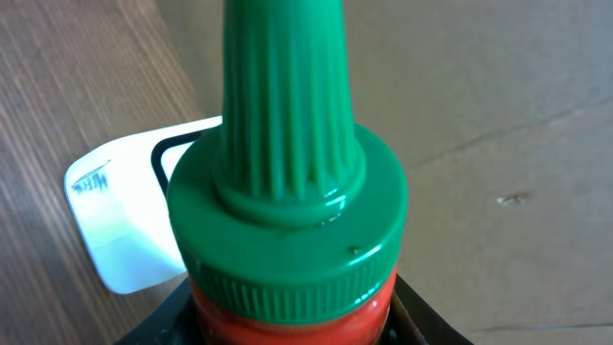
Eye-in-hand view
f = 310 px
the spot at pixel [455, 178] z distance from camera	22.6 centimeters
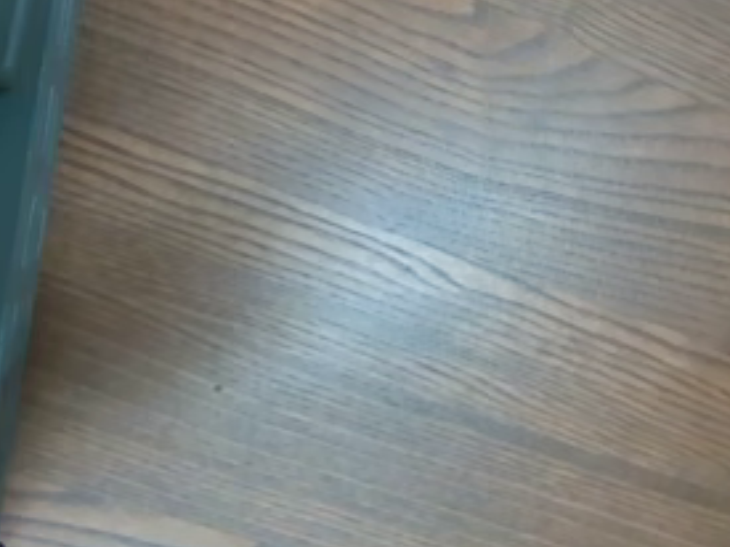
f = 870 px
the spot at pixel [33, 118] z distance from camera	13.5 centimeters
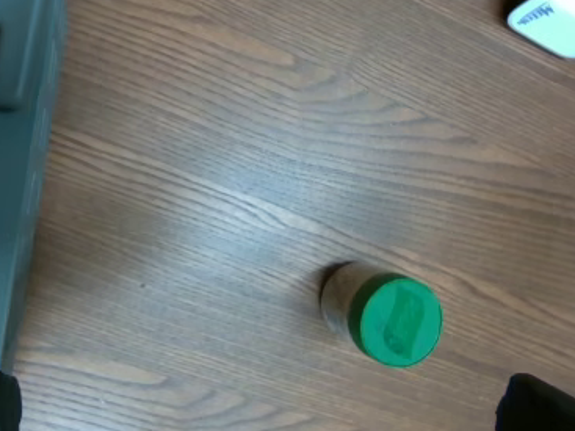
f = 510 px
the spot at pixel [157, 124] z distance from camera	39.8 centimeters
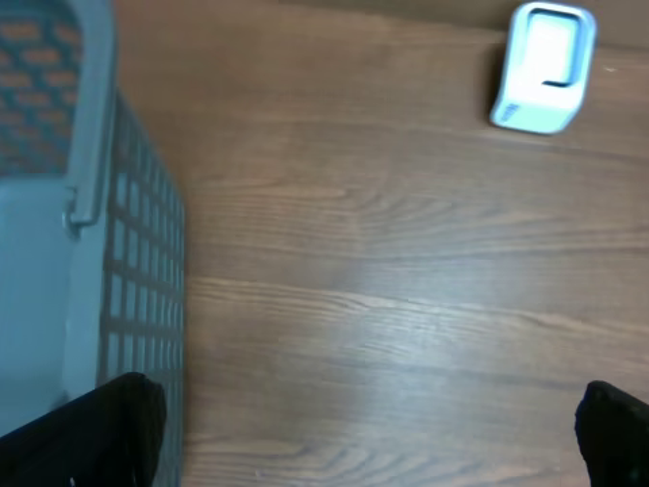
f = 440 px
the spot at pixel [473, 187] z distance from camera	51.8 centimeters
